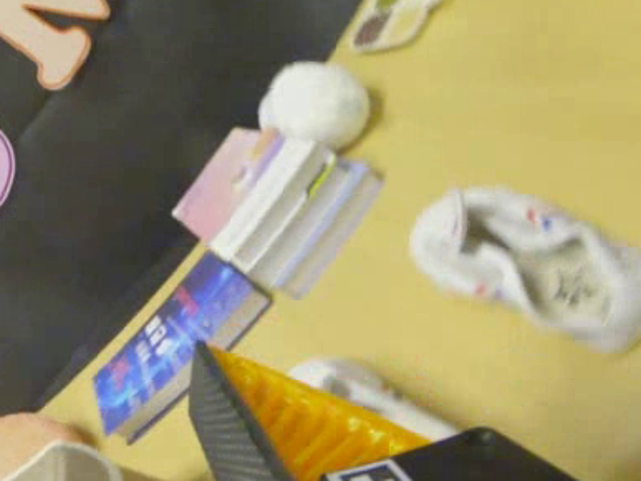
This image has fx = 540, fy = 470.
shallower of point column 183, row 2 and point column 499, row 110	point column 499, row 110
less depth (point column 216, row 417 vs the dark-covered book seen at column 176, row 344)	point column 216, row 417
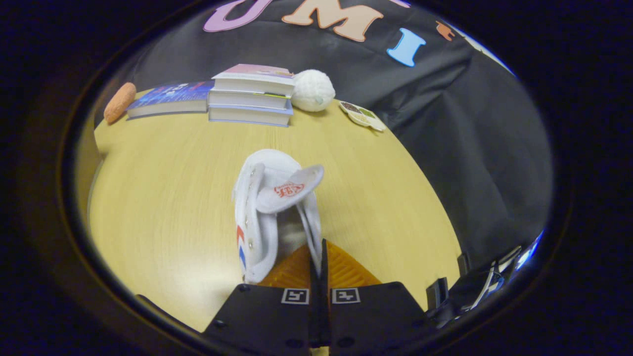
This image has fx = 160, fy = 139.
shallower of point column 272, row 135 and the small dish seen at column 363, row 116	point column 272, row 135
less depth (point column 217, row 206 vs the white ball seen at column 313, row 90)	point column 217, row 206
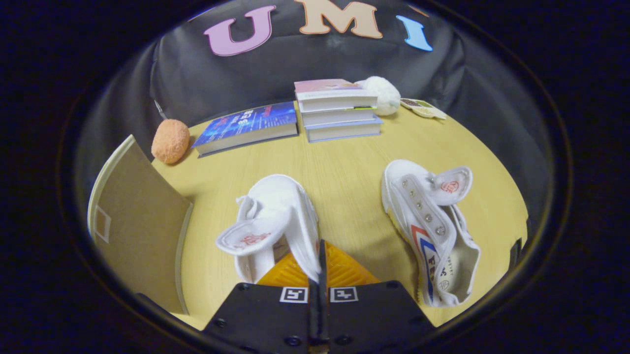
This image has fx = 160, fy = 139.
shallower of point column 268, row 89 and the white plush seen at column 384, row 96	the white plush seen at column 384, row 96
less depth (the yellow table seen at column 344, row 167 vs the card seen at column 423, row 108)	the yellow table
